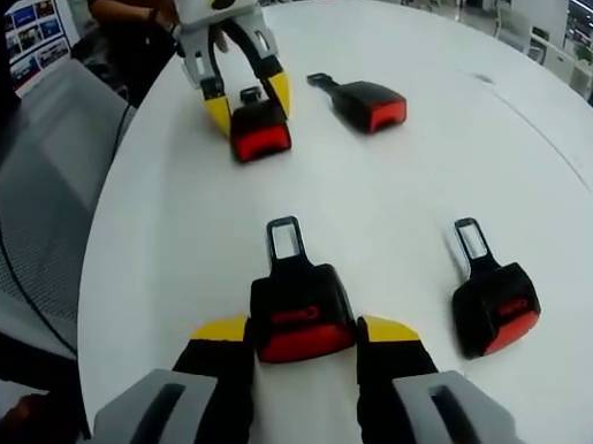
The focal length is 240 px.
Along the viewing direction, how far away is the spot at pixel column 451, row 47?
=> Approx. 36.5 cm.
Along the viewing direction, how far away is the spot at pixel column 453, row 108?
=> Approx. 22.1 cm.
For the log: distance between the spot at pixel column 453, row 108 and the spot at pixel column 309, row 423?
=> Approx. 32.2 cm.
How far is the spot at pixel column 341, row 413 located from the spot at pixel column 166, row 239?
=> Approx. 17.2 cm.
